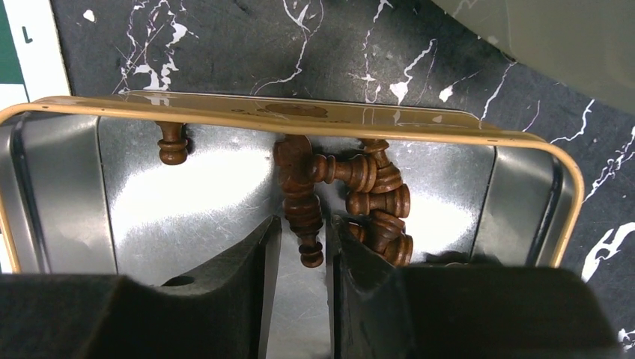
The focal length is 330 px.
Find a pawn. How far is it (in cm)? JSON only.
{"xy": [173, 152], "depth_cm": 13.6}
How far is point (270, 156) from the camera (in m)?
0.15
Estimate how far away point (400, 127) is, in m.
0.10
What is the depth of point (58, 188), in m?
0.12
